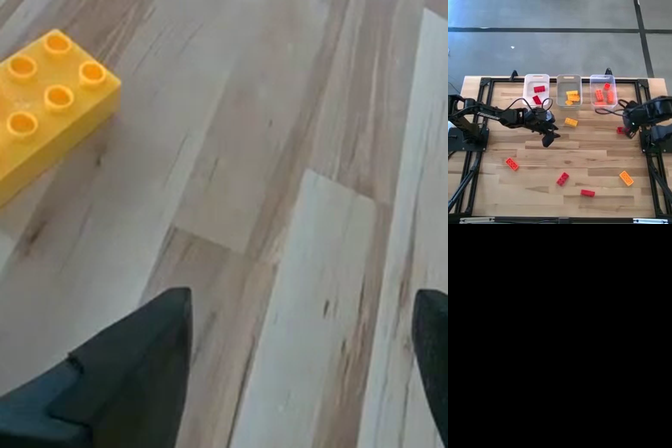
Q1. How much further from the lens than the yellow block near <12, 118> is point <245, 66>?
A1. 0.070 m.

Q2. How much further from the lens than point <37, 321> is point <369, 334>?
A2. 0.033 m.

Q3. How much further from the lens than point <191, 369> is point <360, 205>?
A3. 0.050 m.

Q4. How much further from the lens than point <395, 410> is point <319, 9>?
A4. 0.081 m.

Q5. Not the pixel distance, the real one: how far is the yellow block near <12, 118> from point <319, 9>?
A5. 0.171 m.

